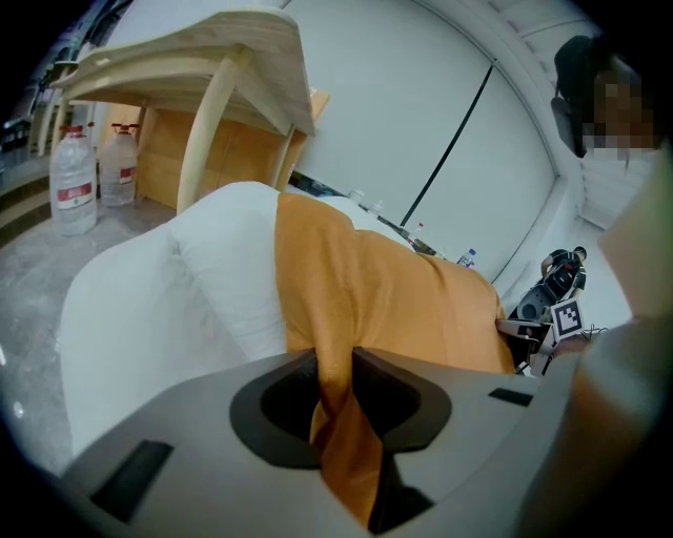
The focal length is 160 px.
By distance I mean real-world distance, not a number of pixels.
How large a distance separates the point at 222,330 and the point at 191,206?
183mm

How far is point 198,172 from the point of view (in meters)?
0.218

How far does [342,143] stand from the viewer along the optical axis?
0.912 meters

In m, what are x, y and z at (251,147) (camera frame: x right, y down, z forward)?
(-0.447, -0.666, 0.680)

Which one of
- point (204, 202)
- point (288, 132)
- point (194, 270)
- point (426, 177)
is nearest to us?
point (194, 270)

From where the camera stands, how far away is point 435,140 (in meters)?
0.868

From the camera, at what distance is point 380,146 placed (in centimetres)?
92.0

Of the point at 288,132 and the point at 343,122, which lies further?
the point at 343,122

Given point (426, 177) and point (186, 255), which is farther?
point (426, 177)

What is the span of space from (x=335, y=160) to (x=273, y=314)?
112.2cm

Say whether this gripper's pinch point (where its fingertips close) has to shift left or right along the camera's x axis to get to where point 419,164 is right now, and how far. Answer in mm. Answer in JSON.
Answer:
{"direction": "right", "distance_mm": 623}

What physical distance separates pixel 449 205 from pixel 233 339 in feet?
5.203

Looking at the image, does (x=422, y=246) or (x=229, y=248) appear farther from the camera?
(x=422, y=246)

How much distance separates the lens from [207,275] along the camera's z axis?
0.546ft

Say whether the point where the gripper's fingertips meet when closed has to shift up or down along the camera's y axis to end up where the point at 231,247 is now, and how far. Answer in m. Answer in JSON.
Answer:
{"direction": "up", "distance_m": 0.083}

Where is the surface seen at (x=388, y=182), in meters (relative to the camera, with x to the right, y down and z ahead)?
(0.399, -0.646, 1.050)

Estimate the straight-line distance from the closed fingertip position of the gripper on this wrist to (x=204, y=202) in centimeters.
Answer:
26.0

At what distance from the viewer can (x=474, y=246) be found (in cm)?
130.8

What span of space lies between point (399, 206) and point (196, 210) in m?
1.264

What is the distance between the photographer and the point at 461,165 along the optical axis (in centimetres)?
94.3

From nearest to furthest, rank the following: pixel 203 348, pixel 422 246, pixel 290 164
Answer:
1. pixel 203 348
2. pixel 290 164
3. pixel 422 246

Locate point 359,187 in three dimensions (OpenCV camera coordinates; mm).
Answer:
(180, -599, 1071)

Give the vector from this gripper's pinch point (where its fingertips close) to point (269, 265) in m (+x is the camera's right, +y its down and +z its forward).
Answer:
(-0.101, -0.060, 0.109)

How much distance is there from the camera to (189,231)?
159mm

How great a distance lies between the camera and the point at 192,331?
12.9 cm

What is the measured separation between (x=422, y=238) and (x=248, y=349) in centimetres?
144.7

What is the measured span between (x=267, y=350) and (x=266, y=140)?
96.6cm
